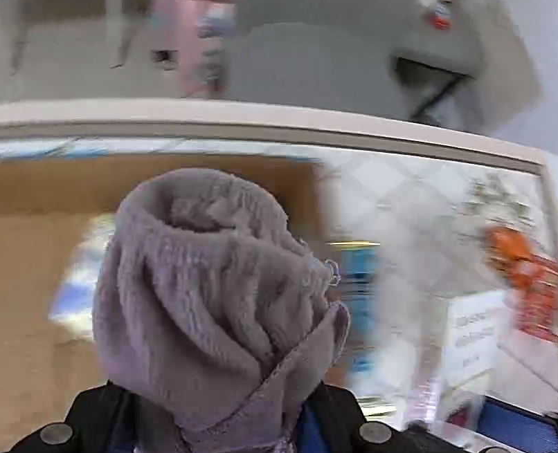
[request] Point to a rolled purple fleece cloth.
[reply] 216,317
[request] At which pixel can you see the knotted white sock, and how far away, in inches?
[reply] Knotted white sock not visible
